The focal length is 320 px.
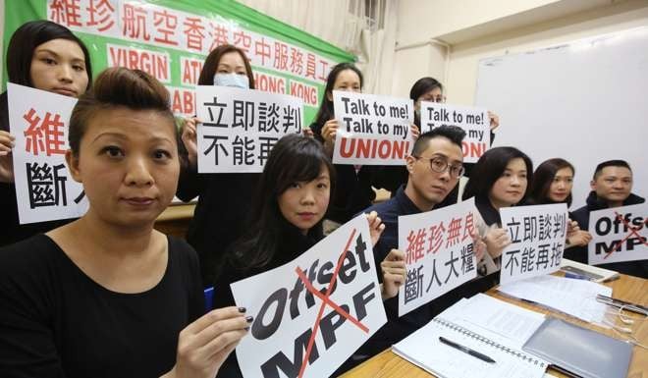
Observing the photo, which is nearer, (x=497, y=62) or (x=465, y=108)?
(x=465, y=108)

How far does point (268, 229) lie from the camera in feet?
3.47

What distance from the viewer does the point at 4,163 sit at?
999 mm

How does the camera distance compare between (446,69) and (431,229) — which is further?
(446,69)

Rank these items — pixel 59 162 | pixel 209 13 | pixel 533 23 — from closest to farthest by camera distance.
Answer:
pixel 59 162 < pixel 209 13 < pixel 533 23

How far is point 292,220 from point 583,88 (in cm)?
323

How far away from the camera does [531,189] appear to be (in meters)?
2.22

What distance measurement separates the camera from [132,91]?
24.7 inches

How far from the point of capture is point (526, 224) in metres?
1.51

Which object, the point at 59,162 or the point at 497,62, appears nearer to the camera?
the point at 59,162

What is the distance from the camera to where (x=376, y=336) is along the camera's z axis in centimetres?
125

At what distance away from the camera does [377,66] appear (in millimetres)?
3797

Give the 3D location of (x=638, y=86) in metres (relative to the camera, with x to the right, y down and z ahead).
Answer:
(2.63, -0.85, 2.64)

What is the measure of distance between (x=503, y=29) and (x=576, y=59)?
786 millimetres

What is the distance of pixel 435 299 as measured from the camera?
55.8 inches

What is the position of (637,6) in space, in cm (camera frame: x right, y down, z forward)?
(266, -155, 268)

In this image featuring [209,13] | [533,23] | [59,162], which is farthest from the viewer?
[533,23]

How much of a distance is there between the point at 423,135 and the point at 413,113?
465mm

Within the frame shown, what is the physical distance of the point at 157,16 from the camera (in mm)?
2160

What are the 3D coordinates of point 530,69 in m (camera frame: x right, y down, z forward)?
(2.06, -1.19, 3.15)

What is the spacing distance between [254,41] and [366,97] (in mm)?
1427

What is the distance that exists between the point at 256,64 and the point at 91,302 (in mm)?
2471

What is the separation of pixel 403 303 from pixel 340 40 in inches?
121
